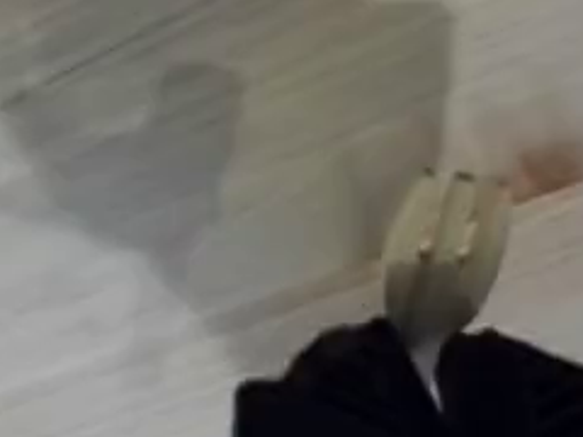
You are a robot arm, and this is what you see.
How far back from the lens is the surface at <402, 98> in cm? roughly 26.7 centimeters
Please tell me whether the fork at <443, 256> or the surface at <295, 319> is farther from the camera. the surface at <295, 319>
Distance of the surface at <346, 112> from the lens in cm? roughly 26.5 centimeters
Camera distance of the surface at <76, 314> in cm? roughly 27.7 centimeters
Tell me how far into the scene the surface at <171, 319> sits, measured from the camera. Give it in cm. roughly 28.6 centimeters
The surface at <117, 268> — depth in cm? roughly 27.2 centimeters
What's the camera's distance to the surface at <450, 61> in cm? roughly 26.4 centimeters
